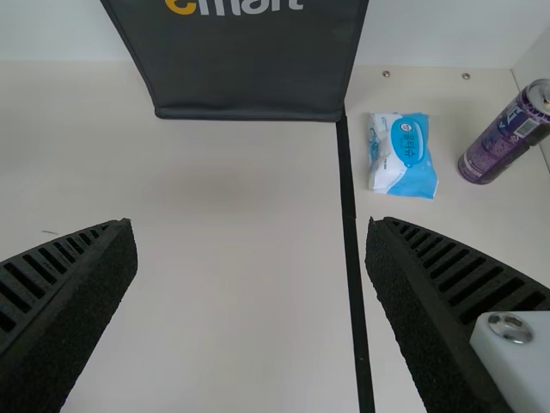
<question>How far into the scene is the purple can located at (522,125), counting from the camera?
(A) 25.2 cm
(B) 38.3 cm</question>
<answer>B</answer>
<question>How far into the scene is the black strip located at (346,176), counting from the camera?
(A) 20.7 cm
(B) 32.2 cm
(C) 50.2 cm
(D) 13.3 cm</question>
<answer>C</answer>
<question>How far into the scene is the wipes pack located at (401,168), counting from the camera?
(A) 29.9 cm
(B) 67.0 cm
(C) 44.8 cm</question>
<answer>C</answer>
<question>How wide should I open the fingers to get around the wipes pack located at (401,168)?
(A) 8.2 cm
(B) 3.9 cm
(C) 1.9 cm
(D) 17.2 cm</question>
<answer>A</answer>
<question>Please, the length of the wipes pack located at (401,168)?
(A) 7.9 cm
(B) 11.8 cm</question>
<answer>B</answer>
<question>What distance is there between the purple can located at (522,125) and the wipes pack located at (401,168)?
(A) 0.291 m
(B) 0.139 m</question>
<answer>B</answer>
